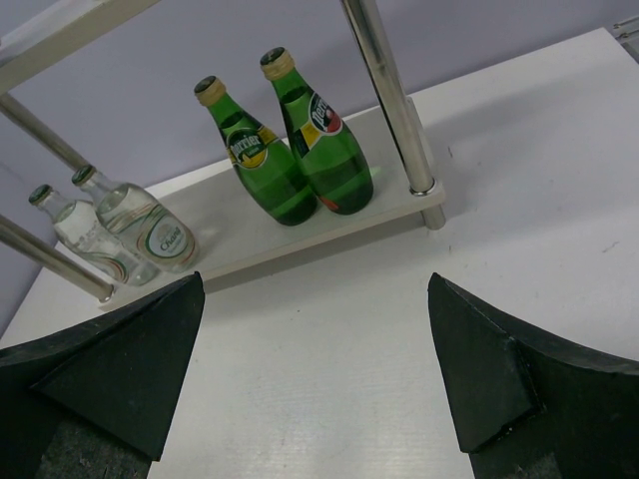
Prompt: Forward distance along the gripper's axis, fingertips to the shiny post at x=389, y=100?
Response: The shiny post at x=389, y=100: 227 mm.

